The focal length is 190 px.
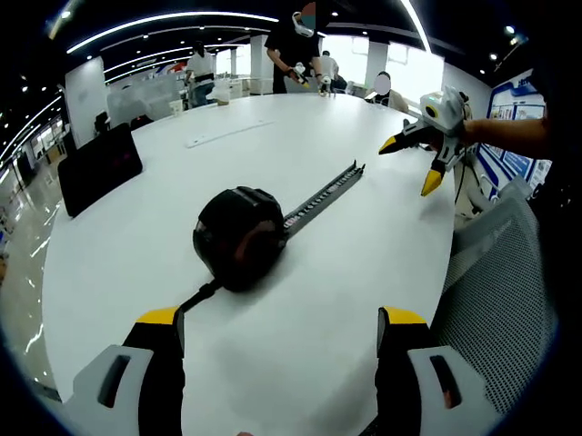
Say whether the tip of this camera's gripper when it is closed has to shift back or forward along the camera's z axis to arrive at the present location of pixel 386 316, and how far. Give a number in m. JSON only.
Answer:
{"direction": "back", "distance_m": 0.025}

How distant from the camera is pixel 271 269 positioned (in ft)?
0.67

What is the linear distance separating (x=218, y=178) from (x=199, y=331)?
10.23 inches

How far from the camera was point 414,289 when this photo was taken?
0.19m

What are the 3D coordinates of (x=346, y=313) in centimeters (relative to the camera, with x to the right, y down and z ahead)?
(6.0, 9.3, 17.3)

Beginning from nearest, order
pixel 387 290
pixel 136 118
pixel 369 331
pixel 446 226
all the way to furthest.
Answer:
pixel 369 331 → pixel 387 290 → pixel 446 226 → pixel 136 118

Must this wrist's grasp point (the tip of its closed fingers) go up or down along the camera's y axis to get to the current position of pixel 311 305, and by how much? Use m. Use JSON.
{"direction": "down", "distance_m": 0.026}

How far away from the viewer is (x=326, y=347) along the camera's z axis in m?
0.15

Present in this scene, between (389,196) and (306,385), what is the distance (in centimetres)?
32.3

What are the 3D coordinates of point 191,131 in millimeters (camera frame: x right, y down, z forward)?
(-326, -310, 544)

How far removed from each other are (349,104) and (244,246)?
139.4 cm

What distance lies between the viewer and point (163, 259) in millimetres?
200

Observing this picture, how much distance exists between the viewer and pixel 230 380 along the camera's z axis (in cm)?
12.1

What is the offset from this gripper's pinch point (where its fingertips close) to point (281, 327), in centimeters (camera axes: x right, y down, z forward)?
(-0.9, 4.1, 4.7)

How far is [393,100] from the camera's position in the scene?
58.74 inches

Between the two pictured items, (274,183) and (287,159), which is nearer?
(274,183)

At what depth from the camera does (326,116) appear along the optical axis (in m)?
0.72

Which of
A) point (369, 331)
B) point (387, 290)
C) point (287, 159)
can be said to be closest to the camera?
point (369, 331)

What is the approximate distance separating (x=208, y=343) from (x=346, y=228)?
0.720 feet

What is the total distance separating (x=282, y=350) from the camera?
14.6 cm

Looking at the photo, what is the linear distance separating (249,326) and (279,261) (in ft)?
0.27

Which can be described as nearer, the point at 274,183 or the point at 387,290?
the point at 387,290

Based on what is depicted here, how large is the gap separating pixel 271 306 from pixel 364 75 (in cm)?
634.6

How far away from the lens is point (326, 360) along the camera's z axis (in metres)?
0.14

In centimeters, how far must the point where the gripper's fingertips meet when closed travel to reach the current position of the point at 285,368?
7.3

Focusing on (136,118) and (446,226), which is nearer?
(446,226)

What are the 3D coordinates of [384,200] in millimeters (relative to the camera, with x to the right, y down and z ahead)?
(172, -39, 309)
